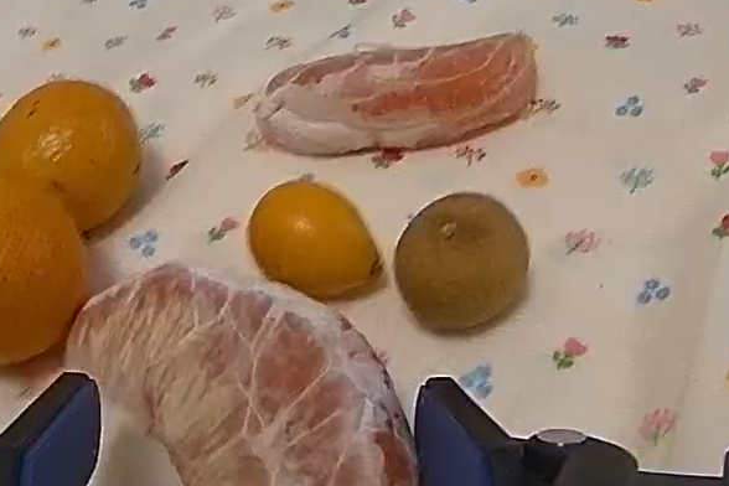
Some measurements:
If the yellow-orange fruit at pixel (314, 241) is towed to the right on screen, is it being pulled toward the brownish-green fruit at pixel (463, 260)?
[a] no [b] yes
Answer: b
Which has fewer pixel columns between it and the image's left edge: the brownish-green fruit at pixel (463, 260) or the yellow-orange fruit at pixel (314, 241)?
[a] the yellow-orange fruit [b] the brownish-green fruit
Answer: a
